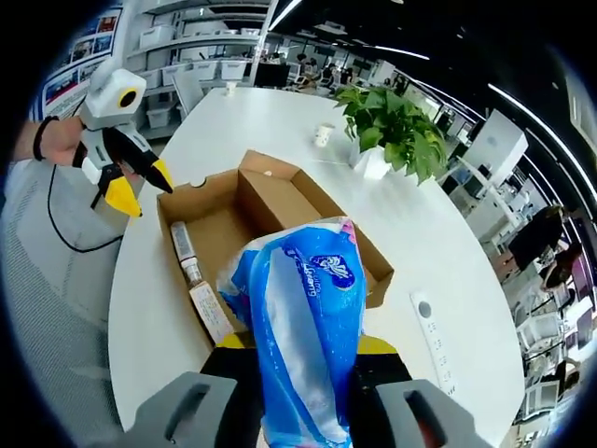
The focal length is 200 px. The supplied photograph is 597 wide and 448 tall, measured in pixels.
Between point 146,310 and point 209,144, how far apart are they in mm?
496

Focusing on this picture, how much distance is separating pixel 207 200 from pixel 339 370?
339mm

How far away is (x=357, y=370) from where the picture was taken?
0.065 meters

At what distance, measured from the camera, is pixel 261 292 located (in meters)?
0.079

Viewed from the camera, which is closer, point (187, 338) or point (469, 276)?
point (187, 338)

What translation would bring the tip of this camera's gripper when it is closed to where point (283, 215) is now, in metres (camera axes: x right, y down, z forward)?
(-0.046, -0.091, 0.163)

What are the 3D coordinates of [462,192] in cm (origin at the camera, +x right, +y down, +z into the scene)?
(325.5, -97.1, 308.2)

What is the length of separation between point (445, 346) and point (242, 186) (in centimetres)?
53.7

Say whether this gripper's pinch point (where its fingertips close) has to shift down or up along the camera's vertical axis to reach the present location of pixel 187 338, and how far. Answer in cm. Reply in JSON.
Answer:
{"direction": "down", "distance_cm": 8.5}

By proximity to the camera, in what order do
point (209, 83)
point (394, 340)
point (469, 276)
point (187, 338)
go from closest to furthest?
1. point (187, 338)
2. point (394, 340)
3. point (469, 276)
4. point (209, 83)

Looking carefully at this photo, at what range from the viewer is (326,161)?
1.937 ft

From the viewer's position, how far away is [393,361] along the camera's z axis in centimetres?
6.8

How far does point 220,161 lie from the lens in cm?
45.9

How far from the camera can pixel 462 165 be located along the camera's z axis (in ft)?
9.319

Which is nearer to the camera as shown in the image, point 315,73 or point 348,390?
point 348,390

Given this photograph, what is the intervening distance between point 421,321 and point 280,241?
38.7cm

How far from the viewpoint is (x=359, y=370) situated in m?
0.065

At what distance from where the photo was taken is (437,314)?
13.96 inches

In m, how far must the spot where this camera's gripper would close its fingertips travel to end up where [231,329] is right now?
0.123

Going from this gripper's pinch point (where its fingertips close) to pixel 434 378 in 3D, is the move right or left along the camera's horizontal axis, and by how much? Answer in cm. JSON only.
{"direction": "right", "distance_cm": 24.5}

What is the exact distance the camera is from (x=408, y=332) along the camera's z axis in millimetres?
312

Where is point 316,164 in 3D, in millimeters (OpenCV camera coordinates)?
(32, -224, 564)

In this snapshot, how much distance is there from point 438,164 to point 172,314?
2.338 ft

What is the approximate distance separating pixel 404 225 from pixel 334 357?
0.523 m

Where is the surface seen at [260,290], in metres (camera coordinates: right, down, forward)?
(-0.019, 0.022, 0.080)

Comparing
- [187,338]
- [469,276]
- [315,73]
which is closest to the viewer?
[187,338]
